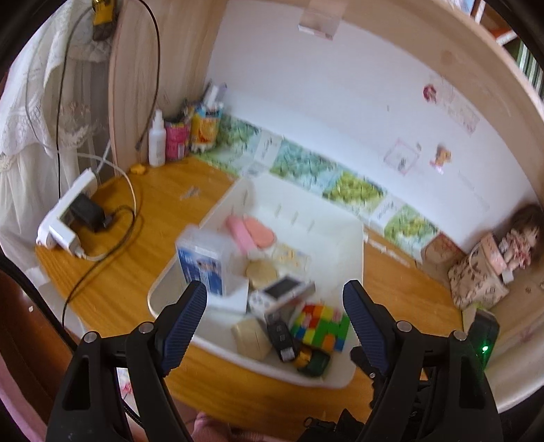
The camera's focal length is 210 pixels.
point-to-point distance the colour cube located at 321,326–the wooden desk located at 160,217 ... 32.1 centimetres
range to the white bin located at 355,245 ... 36.1 centimetres
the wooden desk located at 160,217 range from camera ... 35.6 centimetres
